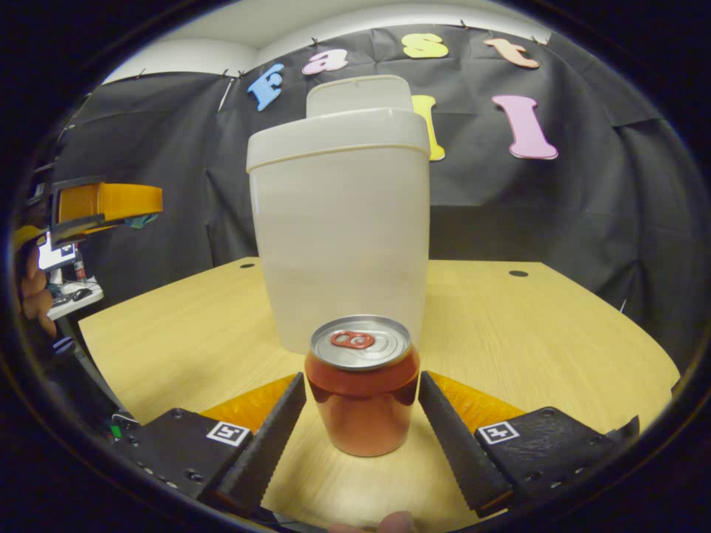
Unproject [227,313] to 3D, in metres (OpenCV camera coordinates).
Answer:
(-0.248, 0.100, 0.399)

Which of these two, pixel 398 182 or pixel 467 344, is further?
pixel 467 344

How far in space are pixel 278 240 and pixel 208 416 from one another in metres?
0.19

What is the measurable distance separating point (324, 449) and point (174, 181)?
4.030 ft

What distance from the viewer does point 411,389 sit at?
0.11 meters

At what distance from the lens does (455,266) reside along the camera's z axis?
0.62m

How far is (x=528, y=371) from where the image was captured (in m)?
0.18

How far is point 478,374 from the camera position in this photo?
0.651 feet

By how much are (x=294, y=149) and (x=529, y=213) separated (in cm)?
69.2

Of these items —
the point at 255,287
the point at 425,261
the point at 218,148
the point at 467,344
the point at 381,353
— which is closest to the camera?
the point at 381,353

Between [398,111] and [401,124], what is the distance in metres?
0.02

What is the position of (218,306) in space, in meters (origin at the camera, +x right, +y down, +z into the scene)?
(-0.290, 0.094, 0.432)

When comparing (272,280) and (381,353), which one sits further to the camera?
(272,280)

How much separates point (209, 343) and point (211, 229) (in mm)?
925

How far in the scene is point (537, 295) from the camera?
369 mm

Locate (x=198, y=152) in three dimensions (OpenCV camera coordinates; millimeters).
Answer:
(-800, -660, 858)

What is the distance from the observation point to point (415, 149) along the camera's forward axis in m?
0.19

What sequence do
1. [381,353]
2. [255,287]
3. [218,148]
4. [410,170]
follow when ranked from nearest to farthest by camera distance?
[381,353] < [410,170] < [255,287] < [218,148]

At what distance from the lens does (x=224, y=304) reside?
44.2 cm

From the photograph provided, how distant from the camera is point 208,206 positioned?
0.97 meters

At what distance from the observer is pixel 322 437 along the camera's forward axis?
141mm

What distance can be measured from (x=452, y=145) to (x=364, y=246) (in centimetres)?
63.4
